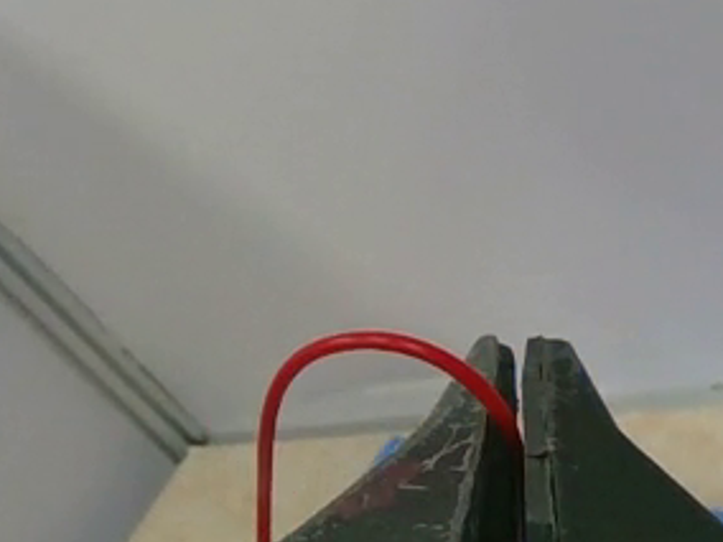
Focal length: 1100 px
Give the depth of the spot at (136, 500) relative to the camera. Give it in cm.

103.9

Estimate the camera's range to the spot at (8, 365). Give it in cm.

97.8

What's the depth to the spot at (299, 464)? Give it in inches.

35.7

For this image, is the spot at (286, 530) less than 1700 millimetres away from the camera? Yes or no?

Yes.

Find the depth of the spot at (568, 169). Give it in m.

0.635

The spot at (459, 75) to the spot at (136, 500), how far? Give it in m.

0.578

